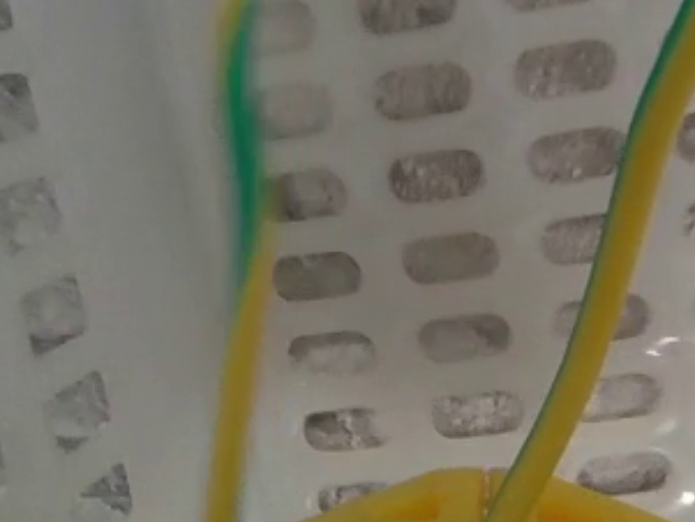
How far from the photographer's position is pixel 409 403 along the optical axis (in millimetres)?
105

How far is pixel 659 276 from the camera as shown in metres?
0.095

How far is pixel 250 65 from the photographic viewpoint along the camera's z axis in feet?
0.321

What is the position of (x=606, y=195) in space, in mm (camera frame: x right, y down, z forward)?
(28, -7, 94)

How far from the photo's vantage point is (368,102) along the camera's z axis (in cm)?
9.6

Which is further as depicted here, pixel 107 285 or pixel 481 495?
pixel 107 285

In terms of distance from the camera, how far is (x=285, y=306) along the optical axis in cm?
10.4

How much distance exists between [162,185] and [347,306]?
0.024 meters

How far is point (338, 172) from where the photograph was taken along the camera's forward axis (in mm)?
99

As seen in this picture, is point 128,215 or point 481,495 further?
point 128,215

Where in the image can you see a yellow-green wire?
(693, 63)

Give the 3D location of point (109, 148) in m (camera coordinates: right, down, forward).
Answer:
(-0.026, -0.012, 0.103)

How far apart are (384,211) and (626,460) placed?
0.128ft

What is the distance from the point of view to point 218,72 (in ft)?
0.323

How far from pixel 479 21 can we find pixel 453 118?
0.010 metres

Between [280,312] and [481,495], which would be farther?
[280,312]

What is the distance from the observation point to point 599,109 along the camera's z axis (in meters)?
0.092

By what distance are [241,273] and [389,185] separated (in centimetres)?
1.9
